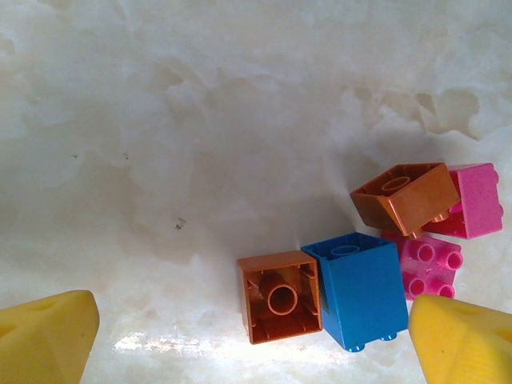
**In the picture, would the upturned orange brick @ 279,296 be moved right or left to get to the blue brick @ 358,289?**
right

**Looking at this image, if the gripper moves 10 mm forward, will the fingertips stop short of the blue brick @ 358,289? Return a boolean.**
true

